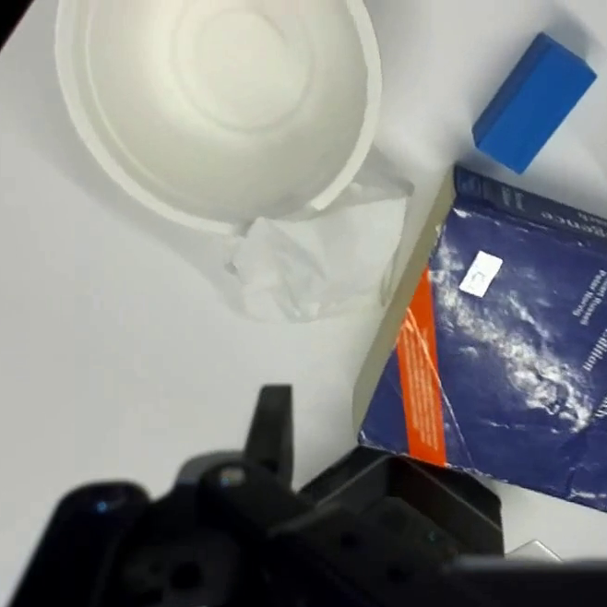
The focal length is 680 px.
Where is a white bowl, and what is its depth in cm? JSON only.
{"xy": [223, 89], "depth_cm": 37.0}
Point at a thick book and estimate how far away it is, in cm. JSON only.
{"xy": [564, 315], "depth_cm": 37.9}
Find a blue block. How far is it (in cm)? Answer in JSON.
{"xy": [547, 84], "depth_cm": 33.4}
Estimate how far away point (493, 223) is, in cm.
35.3
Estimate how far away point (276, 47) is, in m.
0.356
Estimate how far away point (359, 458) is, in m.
0.478
